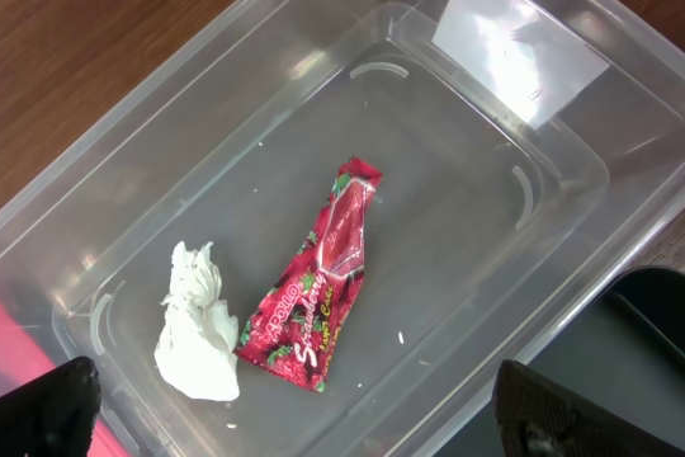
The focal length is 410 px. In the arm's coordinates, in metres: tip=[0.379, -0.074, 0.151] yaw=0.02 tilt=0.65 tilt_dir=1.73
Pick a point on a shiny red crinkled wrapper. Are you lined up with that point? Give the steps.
Shiny red crinkled wrapper: at (319, 298)
Where the gripper would land if it went straight down: (322, 341)
Gap right in the picture ~ -0.001 m
Gap up in the picture ~ 0.025 m
Picture right, in the arm's axes = (cos(yaw), sin(yaw)) = (cos(0.02), sin(0.02)) = (1.000, 0.020)
Picture up, in the arm's axes = (-sin(yaw), cos(yaw)) = (-0.020, 1.000)
Move = gap right * picture right + gap up * picture up = -0.001 * (1.000, 0.020) + 0.025 * (-0.020, 1.000) = (-0.002, 0.025) m
Goal = tip + move = (0.379, -0.074) + (-0.002, 0.025) = (0.377, -0.049) m
Distance to move = sqrt((-0.002)**2 + 0.025**2) = 0.025 m
Lined up (within 0.02 m)? 0.025 >= 0.02, so no
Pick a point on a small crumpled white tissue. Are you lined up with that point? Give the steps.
Small crumpled white tissue: at (195, 333)
Where the gripper would land if it went straight down: (322, 341)
Gap right in the picture ~ -0.069 m
Gap up in the picture ~ 0.005 m
Picture right, in the arm's axes = (cos(yaw), sin(yaw)) = (cos(0.02), sin(0.02)) = (1.000, 0.020)
Picture up, in the arm's axes = (-sin(yaw), cos(yaw)) = (-0.020, 1.000)
Move = gap right * picture right + gap up * picture up = -0.069 * (1.000, 0.020) + 0.005 * (-0.020, 1.000) = (-0.069, 0.004) m
Goal = tip + move = (0.379, -0.074) + (-0.069, 0.004) = (0.310, -0.070) m
Distance to move = sqrt((-0.069)**2 + 0.004**2) = 0.069 m
Lined up (within 0.02 m)? 0.069 >= 0.02, so no
